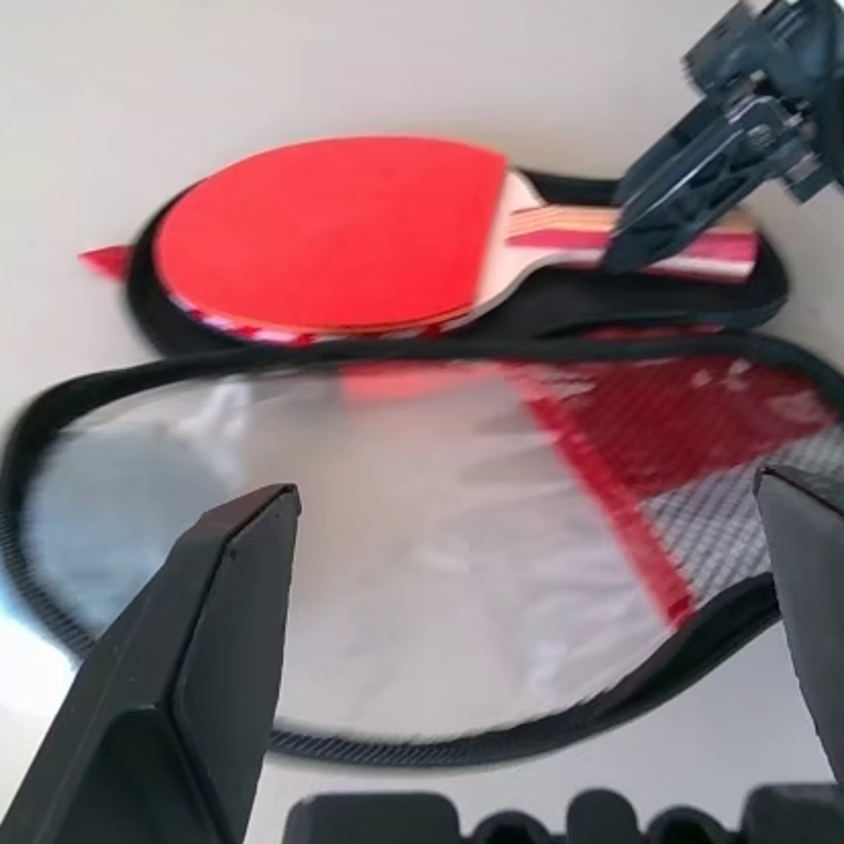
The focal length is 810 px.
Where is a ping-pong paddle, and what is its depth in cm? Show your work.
Position in the image: (327, 237)
Edge pixels: (153, 250), (613, 221)
Apparent span = √((613 − 153)² + (250 − 221)²) = 461 px
Actual span ≈ 18.8 cm
Depth = focal length × actual span / apparent span = 810 × 18.8 / 461 = 33.0 cm
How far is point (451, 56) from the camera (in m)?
0.493
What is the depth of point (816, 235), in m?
0.365
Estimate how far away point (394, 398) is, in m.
0.286
